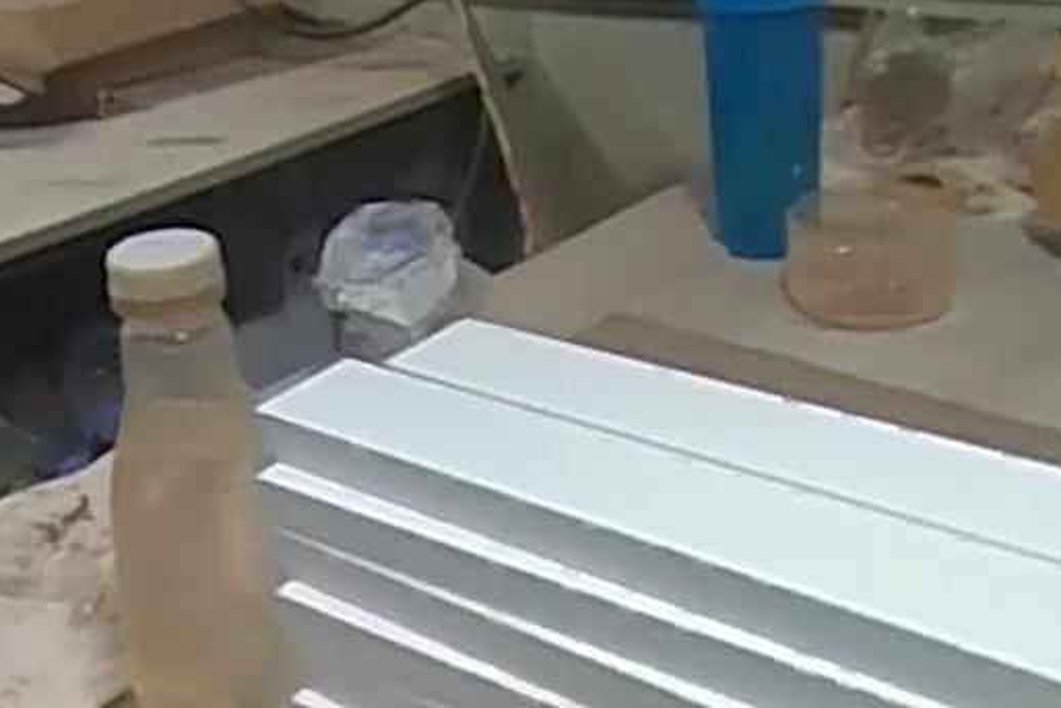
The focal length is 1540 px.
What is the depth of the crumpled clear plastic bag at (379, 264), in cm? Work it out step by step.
Opposite edges: (318, 265), (460, 265)
Real span ~ 8.2 cm
Span in the image = 460 - 318 = 142 px
Depth = focal length * real span / span in the image = 1540 * 8.2 / 142 = 88.9 cm
